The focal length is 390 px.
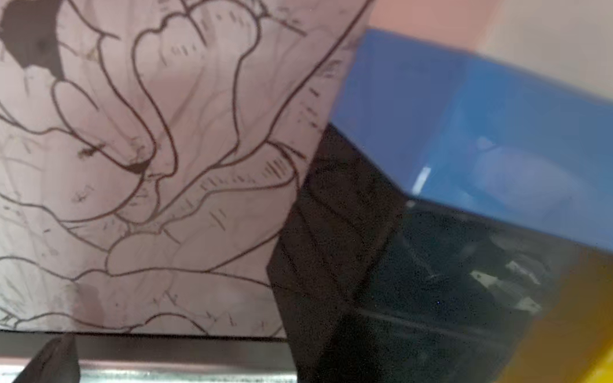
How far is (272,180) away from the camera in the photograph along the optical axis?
91 mm

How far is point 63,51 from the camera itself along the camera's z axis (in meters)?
0.065

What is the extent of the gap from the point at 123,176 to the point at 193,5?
0.124ft

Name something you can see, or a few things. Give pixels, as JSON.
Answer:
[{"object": "black leg", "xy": [392, 283]}]

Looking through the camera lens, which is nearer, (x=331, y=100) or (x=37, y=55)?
(x=37, y=55)

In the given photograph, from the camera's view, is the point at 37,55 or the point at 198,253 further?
the point at 198,253

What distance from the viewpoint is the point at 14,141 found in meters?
0.069

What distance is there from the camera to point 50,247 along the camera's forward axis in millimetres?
82

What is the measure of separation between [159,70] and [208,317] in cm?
6.2

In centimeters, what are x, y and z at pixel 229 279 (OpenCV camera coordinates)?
(-2.0, 2.1, 10.0)

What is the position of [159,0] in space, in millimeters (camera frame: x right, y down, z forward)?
(-27, -34, 67)

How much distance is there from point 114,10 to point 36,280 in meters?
0.065

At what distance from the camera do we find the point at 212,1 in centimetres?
7.0

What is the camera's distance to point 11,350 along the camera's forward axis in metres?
0.091

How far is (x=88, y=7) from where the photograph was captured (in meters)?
0.063

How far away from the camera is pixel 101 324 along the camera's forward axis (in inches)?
3.76

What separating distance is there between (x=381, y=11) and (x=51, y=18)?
6.4 centimetres
